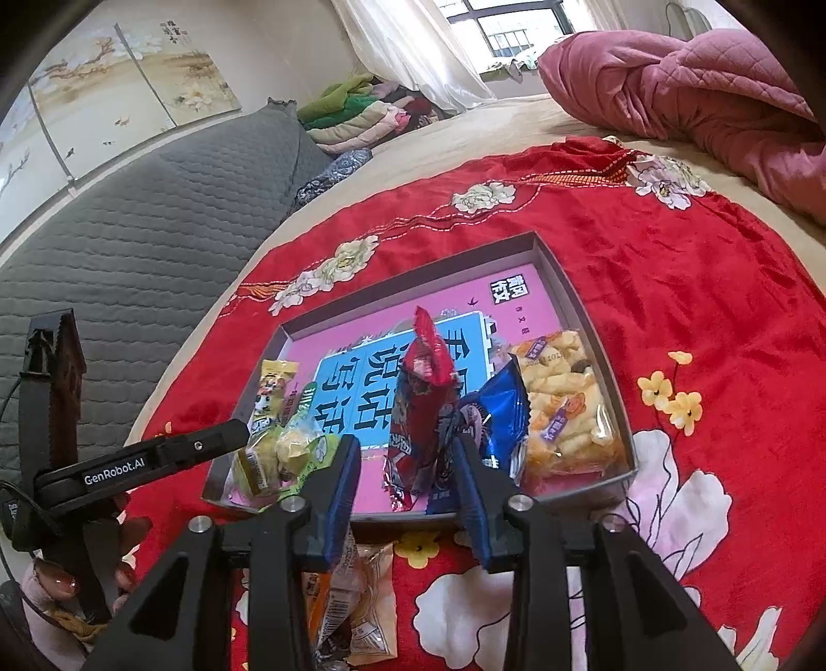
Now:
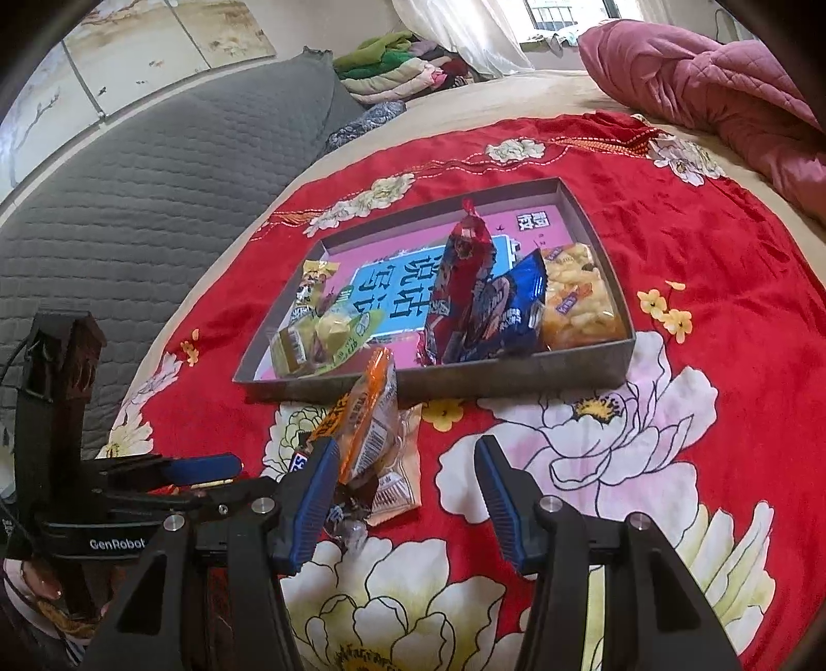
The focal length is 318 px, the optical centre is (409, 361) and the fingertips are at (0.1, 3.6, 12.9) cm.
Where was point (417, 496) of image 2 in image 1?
[393, 645]
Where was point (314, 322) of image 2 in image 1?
[276, 435]
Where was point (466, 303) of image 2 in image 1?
[431, 441]
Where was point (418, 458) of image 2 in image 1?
[393, 599]
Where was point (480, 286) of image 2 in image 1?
[445, 422]
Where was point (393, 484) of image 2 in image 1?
[366, 636]
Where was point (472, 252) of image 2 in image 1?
[430, 389]
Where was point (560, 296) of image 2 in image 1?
[546, 415]
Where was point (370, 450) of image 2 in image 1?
[334, 618]
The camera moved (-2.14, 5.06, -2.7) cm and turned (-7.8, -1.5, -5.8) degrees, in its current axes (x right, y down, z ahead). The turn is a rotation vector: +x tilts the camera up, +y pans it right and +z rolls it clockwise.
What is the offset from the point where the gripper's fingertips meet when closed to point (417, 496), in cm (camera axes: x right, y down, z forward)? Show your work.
Same point in image 1: (393, 645)
Lens distortion: too large to triangulate
Depth by eye: about 14.9 cm
Right of the camera: about 0.4 cm
Down from the camera: about 6.8 cm
Offset = (right, down, depth) - fingertips = (0.4, 6.8, 14.9) - (0.1, 3.6, 12.9) = (0.3, 3.2, 2.0) cm
Between the fingers? no
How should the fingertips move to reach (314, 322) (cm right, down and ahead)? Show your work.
Same point in image 1: (276, 435)
Lens distortion: too large to triangulate
Depth by eye: about 25.2 cm
Right of the camera: about -7.8 cm
Down from the camera: about -3.2 cm
Offset = (right, down, depth) - fingertips = (-7.8, -3.2, 25.2) - (0.1, 3.6, 12.9) = (-7.9, -6.8, 12.3) cm
Between the fingers? no
